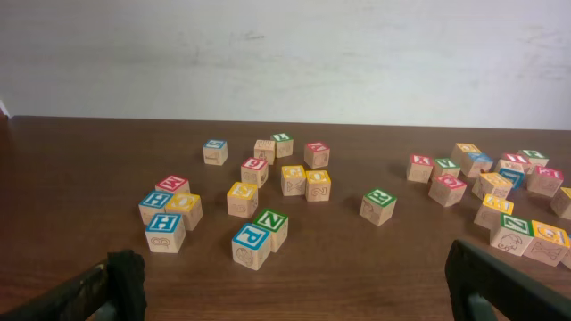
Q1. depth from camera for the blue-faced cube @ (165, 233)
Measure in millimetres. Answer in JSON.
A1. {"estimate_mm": 292}

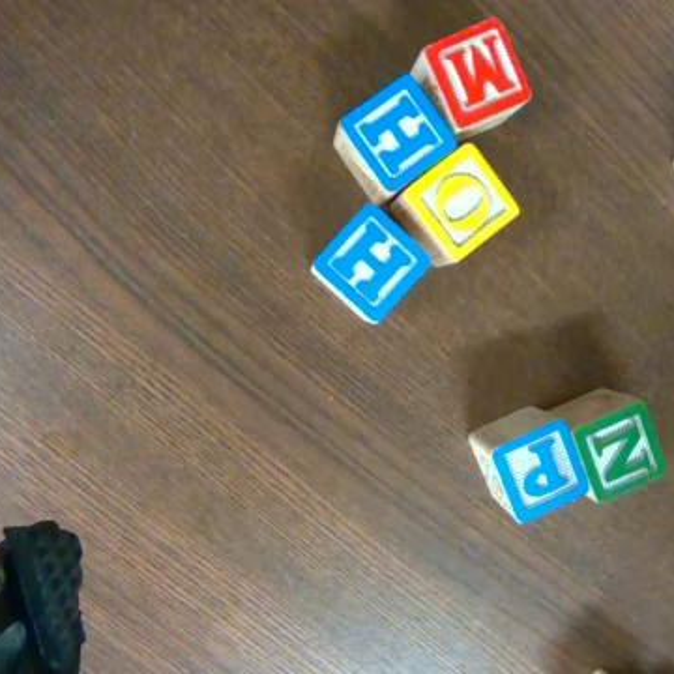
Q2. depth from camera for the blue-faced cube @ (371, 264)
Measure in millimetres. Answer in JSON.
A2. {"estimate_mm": 205}

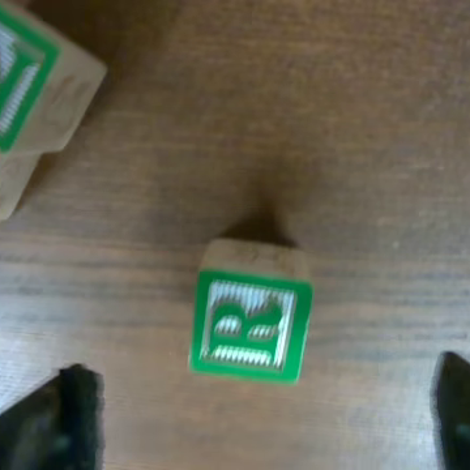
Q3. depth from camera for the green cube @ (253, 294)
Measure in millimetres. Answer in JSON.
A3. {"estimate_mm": 110}

